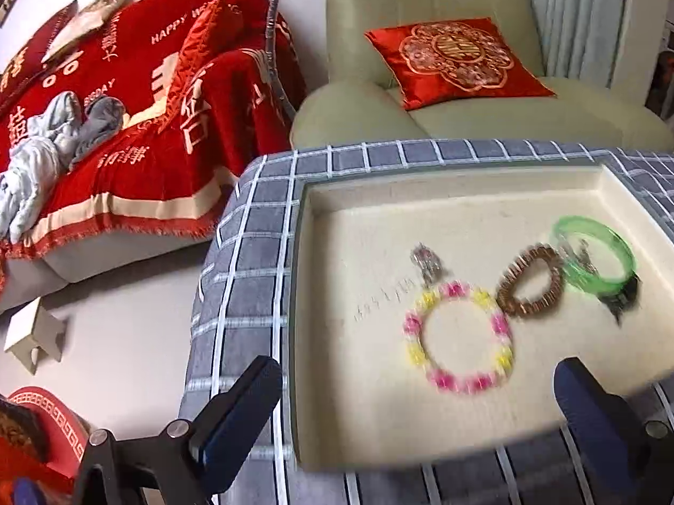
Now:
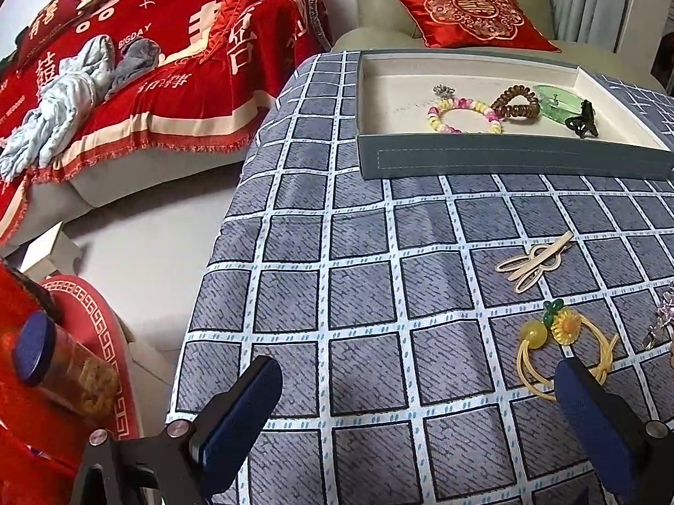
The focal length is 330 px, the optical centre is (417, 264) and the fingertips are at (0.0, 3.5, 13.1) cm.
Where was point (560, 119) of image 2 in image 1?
[591, 291]
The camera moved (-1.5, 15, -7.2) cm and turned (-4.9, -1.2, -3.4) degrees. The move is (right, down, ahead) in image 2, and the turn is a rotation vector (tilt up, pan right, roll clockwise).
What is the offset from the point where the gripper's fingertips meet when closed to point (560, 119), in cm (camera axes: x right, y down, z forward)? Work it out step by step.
Same point in image 1: (591, 291)
Lens distortion: too large to triangulate
Estimated depth ≈ 27.8 cm
Right of the camera ≈ 13.9 cm
Down from the camera ≈ -14.1 cm
From the fingertips = (right, down, depth) − fingertips = (13.9, -14.1, 27.8) − (0.0, 3.5, 13.1) = (13.9, -17.6, 14.7) cm
Between the fingers? no
